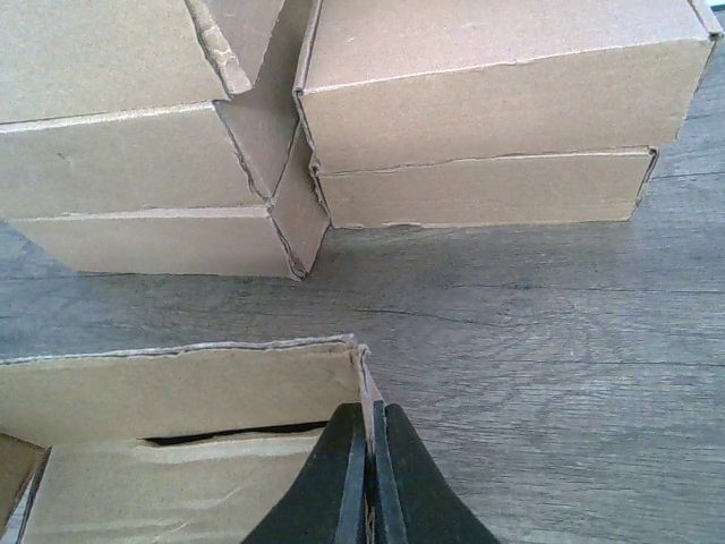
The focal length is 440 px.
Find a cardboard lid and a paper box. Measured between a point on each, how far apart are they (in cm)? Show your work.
Cardboard lid: at (368, 40), depth ~ 22.3 cm
Paper box: at (557, 187), depth ~ 24.2 cm
Offset in the image plane ~ 12.6 cm
Depth offset = 24.2 - 22.3 = 1.9 cm
Total distance = sqrt(offset in the image plane**2 + depth offset**2) = sqrt(12.6**2 + 1.9**2) = 12.7 cm
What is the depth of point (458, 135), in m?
0.22
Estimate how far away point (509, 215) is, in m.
0.27
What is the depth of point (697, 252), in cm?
23.7
